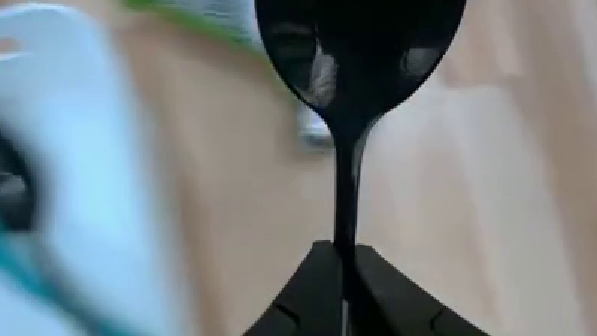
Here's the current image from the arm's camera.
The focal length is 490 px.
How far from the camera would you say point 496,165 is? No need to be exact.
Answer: About 26 cm
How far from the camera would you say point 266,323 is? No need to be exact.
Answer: About 7 cm
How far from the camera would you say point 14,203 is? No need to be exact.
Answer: About 24 cm
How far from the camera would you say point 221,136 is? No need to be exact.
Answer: About 25 cm
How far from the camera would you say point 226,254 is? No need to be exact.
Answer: About 25 cm
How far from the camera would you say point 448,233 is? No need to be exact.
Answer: About 25 cm
